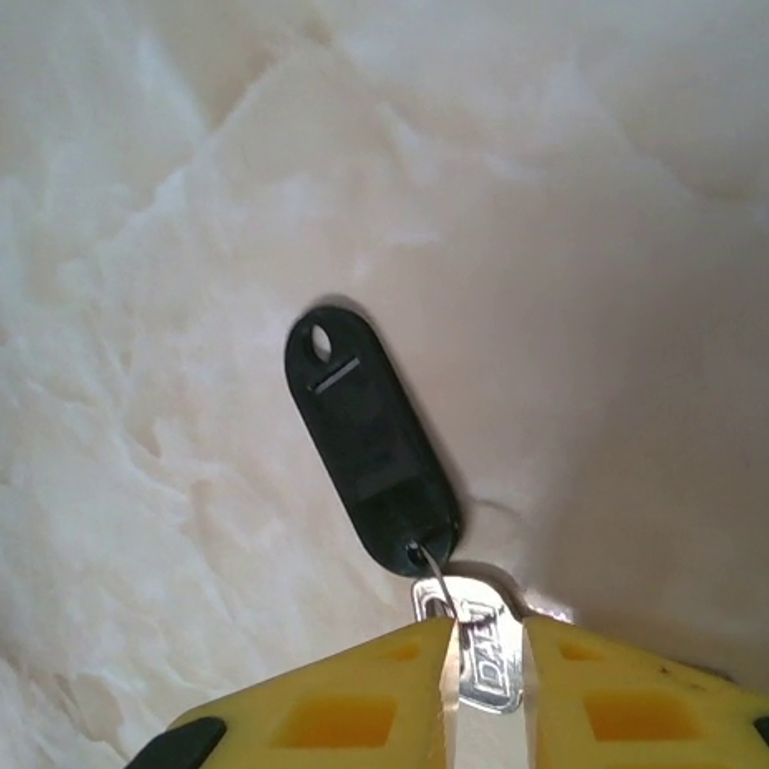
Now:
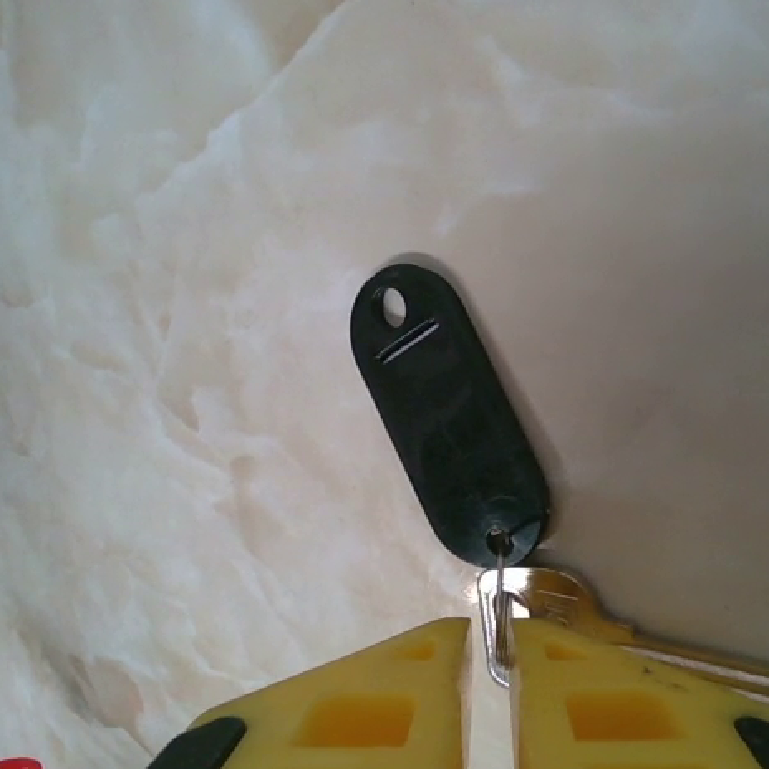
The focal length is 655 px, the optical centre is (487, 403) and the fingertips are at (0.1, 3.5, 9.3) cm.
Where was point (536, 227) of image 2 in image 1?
[435, 272]
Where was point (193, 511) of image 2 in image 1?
[159, 532]
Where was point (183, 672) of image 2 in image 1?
[158, 684]
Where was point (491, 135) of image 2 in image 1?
[394, 190]
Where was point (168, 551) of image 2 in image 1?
[138, 570]
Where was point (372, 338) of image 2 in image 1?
[304, 372]
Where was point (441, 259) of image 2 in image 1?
[358, 300]
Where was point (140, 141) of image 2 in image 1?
[96, 194]
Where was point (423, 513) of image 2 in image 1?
[354, 530]
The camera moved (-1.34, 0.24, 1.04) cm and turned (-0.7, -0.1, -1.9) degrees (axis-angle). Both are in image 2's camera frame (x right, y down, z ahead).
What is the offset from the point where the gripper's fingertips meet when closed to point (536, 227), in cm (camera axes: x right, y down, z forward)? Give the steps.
Same point in image 1: (435, 272)
Lens distortion: small
With the camera's turn undone = (435, 272) rotated by (0.7, 0.1, 1.9) degrees = (441, 262)
Parallax in x = 441 - 536 = -95 px
Pixels from centre = 441 - 487 = -46 px
Depth = (focal length × move right - pixels from centre × move ahead) / parallax = (655 × (-1.34) - (-46) × 1.04) / (-95) = (-877.7 - (-47.84)) / (-95) = -829.86 / (-95) = 8.7 cm
Right of the camera = (x - centre x) × depth / focal length = (536 - 487) × 8.7 / 655 = 0.7 cm
Down from the camera = (y - centre y) × depth / focal length = (227 - 403) × 8.7 / 655 = -2.3 cm
From the fingertips = (right, down, depth) - fingertips = (0.7, -2.3, 8.7) - (0.1, 3.5, 9.3) = (0.6, -5.8, -0.6) cm
Would the fingertips close on that exact spot? no
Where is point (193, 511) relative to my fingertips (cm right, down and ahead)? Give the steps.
Same point in image 1: (159, 532)
Lens distortion: small
With the camera's turn undone = (159, 532) rotated by (0.7, 0.1, 1.9) degrees = (157, 513)
Parallax in x = 157 - 193 = -36 px
Pixels from centre = 157 - 487 = -330 px
Depth = (focal length × move right - pixels from centre × move ahead) / parallax = (655 × (-1.34) - (-330) × 1.04) / (-36) = (-877.7 - (-343.2)) / (-36) = -534.5 / (-36) = 14.8 cm
Right of the camera = (x - centre x) × depth / focal length = (193 - 487) × 14.8 / 655 = -6.6 cm
Down from the camera = (y - centre y) × depth / focal length = (511 - 403) × 14.8 / 655 = 2.4 cm
From the fingertips = (right, down, depth) - fingertips = (-6.6, 2.4, 14.8) - (0.1, 3.5, 9.3) = (-6.7, -1.1, 5.5) cm
Would the fingertips close on that exact spot? no
